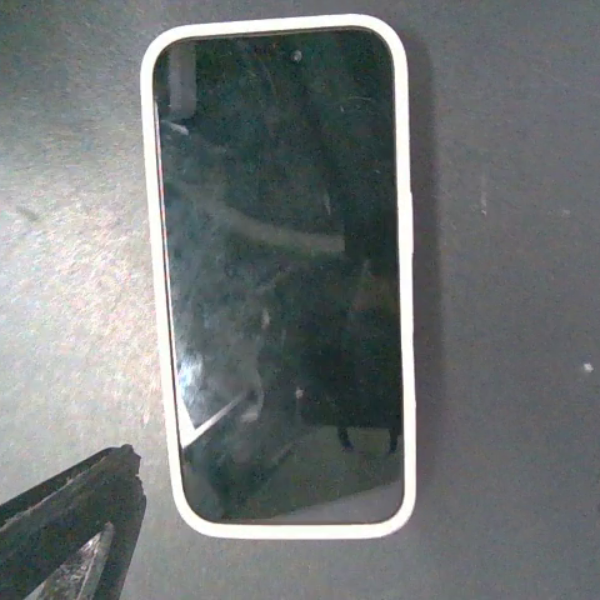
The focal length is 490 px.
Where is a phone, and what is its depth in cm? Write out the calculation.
Position in the image: (276, 118)
Edge pixels: (155, 283), (411, 274)
Size in pixels = sqrt((411 - 155)^2 + (283 - 274)^2) = 256 px
Real size ≈ 7.8 cm
Depth = focal length * real size / size in pixels = 490 * 7.8 / 256 = 14.9 cm
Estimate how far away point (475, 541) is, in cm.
16.1
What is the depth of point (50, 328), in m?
0.16
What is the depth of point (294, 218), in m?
0.14
